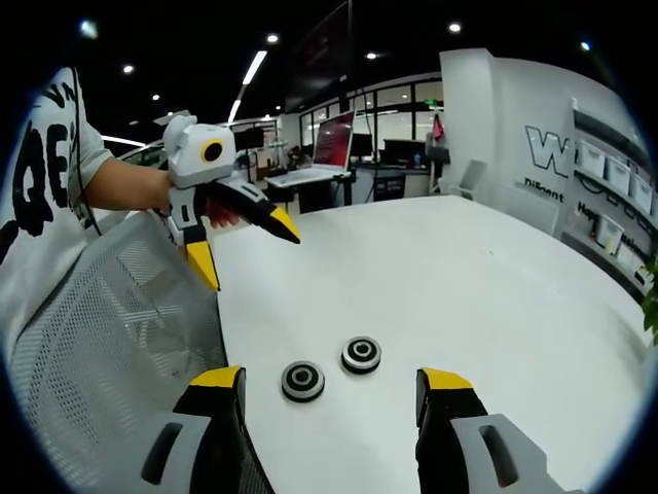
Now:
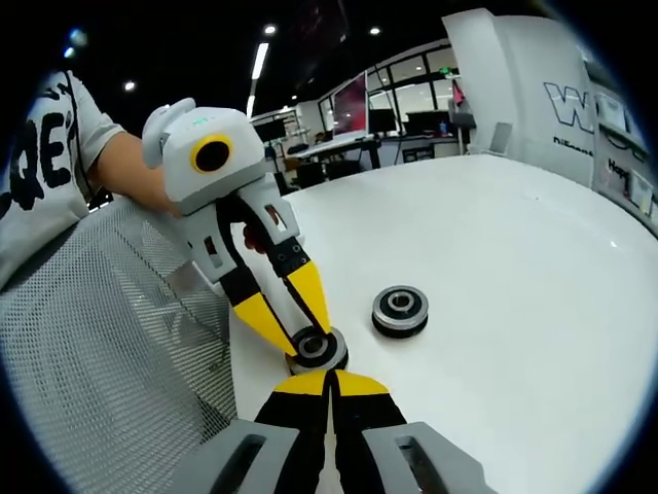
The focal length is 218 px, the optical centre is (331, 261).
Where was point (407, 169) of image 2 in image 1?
[378, 208]
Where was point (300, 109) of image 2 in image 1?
[281, 121]
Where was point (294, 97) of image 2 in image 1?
[278, 107]
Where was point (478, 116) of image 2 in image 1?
[454, 152]
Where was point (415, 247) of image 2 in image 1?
[376, 299]
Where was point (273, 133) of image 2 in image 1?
[252, 142]
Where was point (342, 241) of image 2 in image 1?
[316, 287]
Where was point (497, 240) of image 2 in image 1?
[445, 296]
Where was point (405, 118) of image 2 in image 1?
[382, 145]
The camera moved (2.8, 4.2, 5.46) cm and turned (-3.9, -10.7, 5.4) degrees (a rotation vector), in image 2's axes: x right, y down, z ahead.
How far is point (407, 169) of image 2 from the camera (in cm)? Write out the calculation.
Match in image 1: (378, 208)
Lens distortion: too large to triangulate
Estimated depth ≈ 58.7 cm
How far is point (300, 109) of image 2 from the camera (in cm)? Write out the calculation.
Match in image 1: (281, 121)
Lens distortion: too large to triangulate
Estimated depth ≈ 408.1 cm
